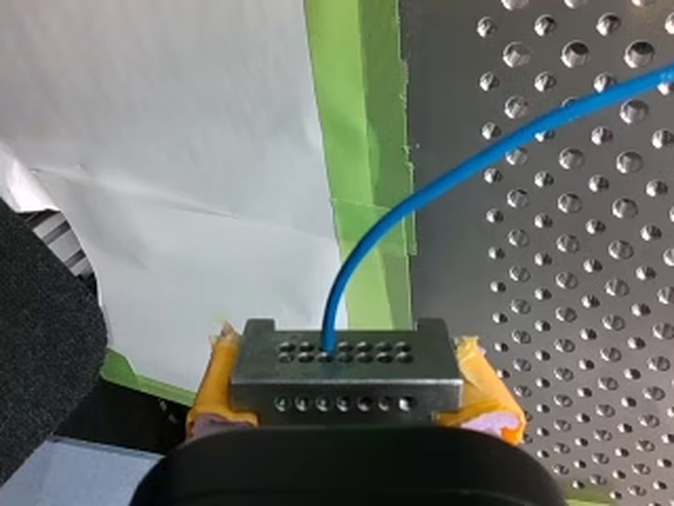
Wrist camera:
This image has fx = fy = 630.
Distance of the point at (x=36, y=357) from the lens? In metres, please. Around 0.493 m.
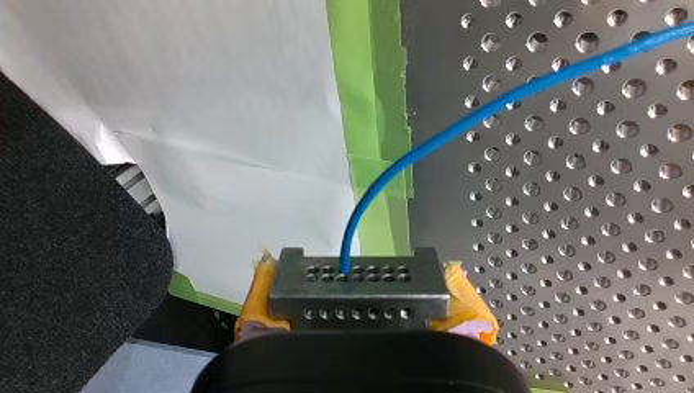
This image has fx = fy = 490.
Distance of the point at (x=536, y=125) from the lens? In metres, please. Around 0.243 m.
